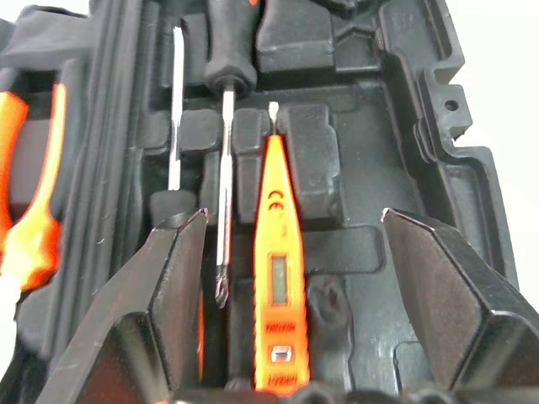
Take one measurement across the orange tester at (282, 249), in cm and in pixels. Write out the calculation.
Physical size ≈ 1.6 cm
Edge pixels: (254, 249), (302, 249)
Size in pixels = 302 - 254 = 48 px
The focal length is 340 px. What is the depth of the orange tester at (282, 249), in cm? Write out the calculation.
Depth = focal length · physical size / size in pixels = 340 · 1.6 / 48 = 11.3 cm
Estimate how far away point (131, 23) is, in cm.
15.0
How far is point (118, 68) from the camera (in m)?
0.14
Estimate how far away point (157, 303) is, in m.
0.07
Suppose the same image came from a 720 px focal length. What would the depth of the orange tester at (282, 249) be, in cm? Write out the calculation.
Depth = focal length · physical size / size in pixels = 720 · 1.6 / 48 = 24.0 cm
